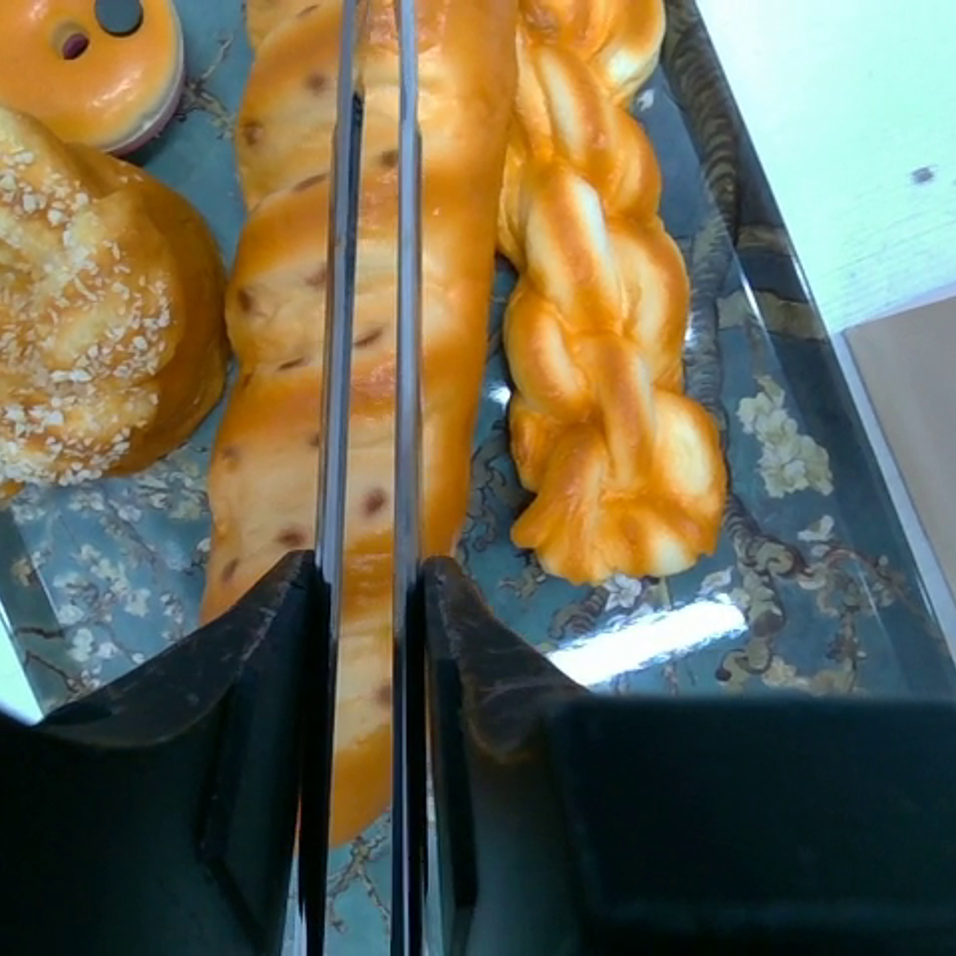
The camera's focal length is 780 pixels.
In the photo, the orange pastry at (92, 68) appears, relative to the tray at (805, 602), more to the left.
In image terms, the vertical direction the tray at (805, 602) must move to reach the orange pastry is up.
